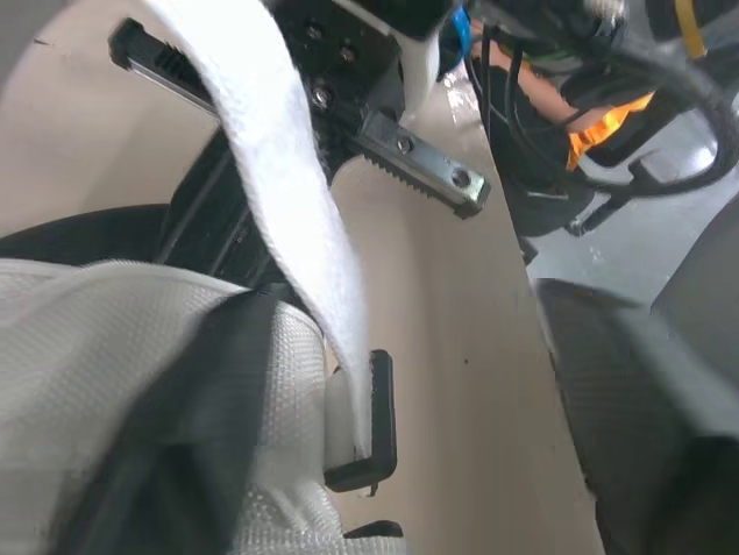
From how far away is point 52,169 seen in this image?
0.532ft

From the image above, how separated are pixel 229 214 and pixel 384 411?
60mm

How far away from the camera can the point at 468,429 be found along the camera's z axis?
171mm

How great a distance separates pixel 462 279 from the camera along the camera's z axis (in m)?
0.219

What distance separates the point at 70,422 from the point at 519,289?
20.3 cm

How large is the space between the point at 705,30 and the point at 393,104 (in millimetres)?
227

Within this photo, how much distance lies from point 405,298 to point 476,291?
4.2 cm

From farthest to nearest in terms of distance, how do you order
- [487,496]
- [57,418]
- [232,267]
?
[487,496] → [232,267] → [57,418]

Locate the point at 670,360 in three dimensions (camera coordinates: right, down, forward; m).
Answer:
(0.044, 0.012, 0.065)

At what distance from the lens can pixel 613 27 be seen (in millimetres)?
105

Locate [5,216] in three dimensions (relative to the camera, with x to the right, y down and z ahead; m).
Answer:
(-0.117, -0.019, 0.145)

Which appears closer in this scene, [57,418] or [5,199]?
[57,418]

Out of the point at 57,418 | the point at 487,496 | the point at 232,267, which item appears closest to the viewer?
the point at 57,418

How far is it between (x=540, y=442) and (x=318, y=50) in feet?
0.536

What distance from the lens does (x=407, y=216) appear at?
0.748ft

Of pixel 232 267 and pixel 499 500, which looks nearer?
pixel 232 267

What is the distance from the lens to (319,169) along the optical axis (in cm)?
9.5

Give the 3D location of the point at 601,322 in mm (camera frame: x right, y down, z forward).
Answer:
(39, 8, 77)

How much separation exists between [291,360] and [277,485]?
0.94 inches

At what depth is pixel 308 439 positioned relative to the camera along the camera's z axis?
9.4 cm

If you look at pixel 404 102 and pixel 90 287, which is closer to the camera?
pixel 90 287

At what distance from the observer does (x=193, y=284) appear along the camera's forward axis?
96mm

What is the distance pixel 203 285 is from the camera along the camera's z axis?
0.097 metres
